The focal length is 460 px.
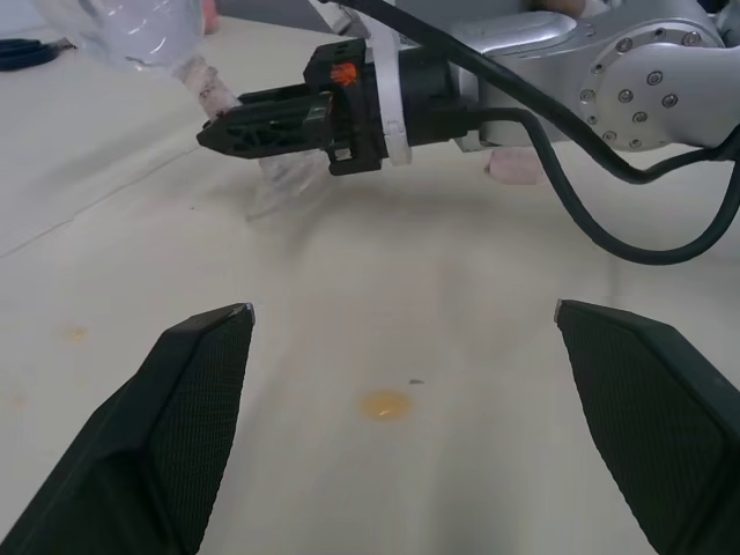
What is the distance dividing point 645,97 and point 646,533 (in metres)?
0.180

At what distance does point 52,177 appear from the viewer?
305 mm

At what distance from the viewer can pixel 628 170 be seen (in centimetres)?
19.4

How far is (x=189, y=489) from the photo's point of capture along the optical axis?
6.8cm

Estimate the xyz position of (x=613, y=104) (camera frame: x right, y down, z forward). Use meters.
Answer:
(0.104, -0.076, 0.193)

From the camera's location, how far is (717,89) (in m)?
0.180

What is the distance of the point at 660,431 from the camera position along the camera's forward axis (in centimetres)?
6.8

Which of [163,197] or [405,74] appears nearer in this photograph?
[405,74]

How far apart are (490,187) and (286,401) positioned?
20.4 centimetres

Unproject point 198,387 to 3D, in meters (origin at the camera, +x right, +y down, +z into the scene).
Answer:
(-0.027, 0.017, 0.071)

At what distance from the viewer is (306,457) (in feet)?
0.534

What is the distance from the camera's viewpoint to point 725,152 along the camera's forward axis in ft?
0.641

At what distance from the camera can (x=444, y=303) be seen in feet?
0.723

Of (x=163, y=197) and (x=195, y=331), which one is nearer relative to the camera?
(x=195, y=331)

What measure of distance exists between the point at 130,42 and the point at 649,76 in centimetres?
22.9

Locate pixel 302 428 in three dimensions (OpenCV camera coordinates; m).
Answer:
(-0.025, 0.056, 0.171)

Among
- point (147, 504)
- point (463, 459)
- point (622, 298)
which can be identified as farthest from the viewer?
point (622, 298)

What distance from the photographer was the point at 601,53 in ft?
0.599

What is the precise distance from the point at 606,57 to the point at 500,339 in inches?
4.96

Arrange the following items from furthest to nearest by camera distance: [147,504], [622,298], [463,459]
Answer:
[622,298], [463,459], [147,504]

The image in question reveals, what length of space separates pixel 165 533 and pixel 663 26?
0.745 feet

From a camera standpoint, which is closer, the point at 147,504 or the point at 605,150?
the point at 147,504

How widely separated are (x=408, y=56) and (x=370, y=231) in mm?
97
